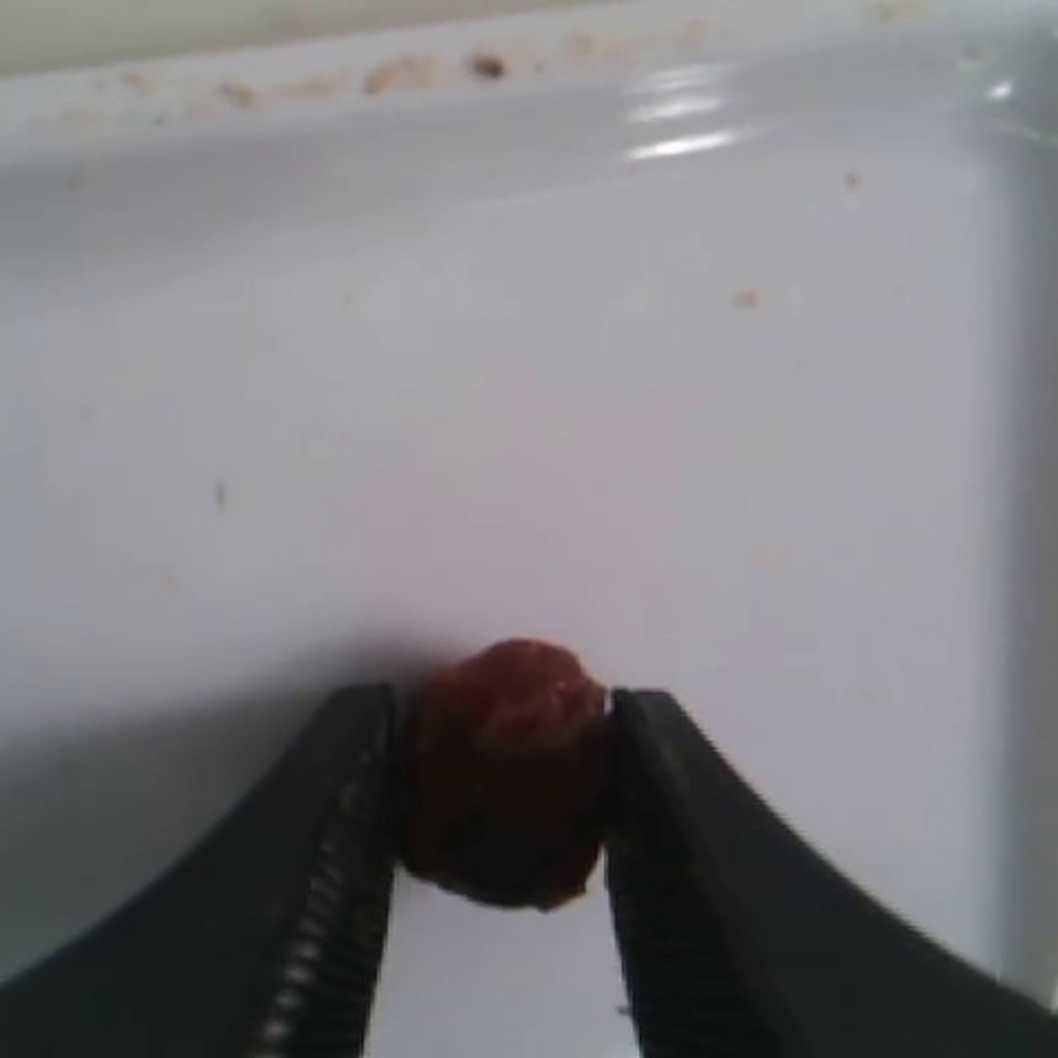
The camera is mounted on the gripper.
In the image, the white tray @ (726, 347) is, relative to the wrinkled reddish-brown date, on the right.
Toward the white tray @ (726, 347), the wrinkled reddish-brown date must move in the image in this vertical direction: up.
